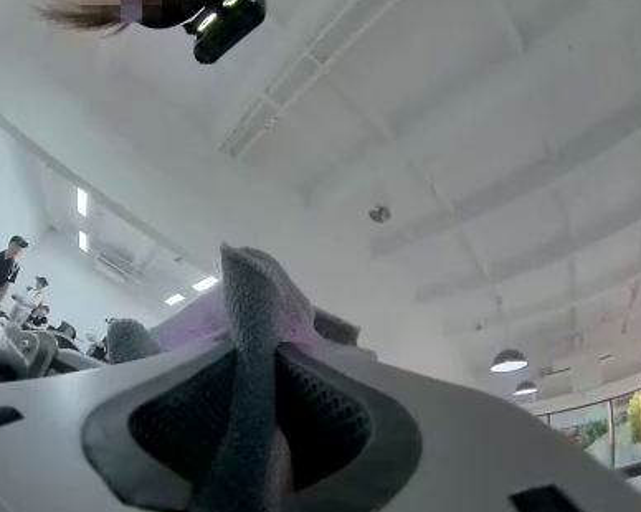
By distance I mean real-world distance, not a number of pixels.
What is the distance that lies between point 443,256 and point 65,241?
25.318ft

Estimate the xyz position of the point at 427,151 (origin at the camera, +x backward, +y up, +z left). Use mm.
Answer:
(-2479, 1055, -1151)

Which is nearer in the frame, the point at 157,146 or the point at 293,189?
the point at 157,146

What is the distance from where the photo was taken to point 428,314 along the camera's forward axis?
4.969 m

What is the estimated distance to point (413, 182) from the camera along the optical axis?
2.891 m

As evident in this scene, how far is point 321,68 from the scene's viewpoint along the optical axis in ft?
5.545

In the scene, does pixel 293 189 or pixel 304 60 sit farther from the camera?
pixel 293 189

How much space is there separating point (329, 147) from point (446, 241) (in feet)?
7.119

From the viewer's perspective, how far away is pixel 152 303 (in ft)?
17.206

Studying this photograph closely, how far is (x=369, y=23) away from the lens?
1.397 metres

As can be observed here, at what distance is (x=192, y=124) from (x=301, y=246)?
1890 mm

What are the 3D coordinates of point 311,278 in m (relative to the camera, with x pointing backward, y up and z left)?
(-2.991, -0.265, 0.103)

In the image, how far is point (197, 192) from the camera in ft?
7.066

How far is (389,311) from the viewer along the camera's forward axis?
158.44 inches

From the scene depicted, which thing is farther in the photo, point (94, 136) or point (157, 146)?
point (157, 146)

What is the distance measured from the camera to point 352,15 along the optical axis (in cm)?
138.8

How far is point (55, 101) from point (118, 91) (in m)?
0.657

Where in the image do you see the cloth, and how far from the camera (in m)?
[250,308], 0.101 m
